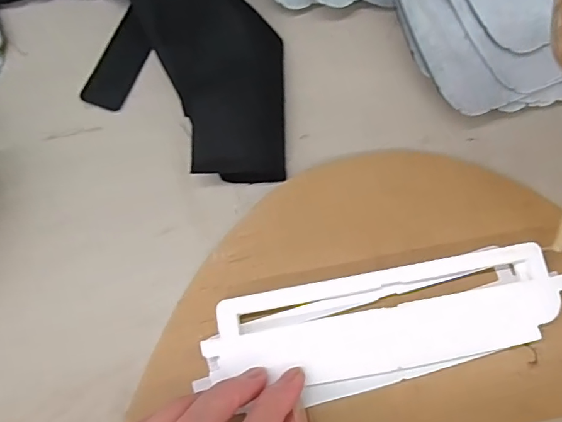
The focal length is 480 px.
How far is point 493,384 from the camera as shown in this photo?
9.50 inches

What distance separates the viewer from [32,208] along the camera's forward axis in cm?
30.7

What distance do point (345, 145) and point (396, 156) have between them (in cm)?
3.5

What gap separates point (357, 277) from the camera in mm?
265

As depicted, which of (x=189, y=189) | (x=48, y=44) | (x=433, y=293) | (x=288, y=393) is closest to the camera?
(x=288, y=393)

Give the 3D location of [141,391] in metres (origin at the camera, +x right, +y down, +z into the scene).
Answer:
(-0.073, 0.097, 0.265)

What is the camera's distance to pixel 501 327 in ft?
0.79

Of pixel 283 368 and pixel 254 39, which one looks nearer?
pixel 283 368

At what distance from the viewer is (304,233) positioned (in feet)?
0.91

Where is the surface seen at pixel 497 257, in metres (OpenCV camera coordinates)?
(0.119, 0.026, 0.252)

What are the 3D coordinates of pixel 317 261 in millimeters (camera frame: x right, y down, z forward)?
(21, 29, 272)

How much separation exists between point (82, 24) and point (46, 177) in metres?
0.11

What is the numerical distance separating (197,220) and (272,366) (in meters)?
0.10

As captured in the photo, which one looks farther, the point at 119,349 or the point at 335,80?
the point at 335,80

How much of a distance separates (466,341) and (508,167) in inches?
4.28

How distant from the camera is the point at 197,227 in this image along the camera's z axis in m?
0.29

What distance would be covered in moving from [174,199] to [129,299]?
6.3cm

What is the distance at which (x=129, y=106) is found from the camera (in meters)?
0.32

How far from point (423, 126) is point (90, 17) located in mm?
231

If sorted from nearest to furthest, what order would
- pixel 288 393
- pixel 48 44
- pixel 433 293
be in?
1. pixel 288 393
2. pixel 433 293
3. pixel 48 44

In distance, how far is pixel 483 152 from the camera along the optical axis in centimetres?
28.1

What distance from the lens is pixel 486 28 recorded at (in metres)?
0.27

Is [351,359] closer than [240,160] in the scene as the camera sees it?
Yes
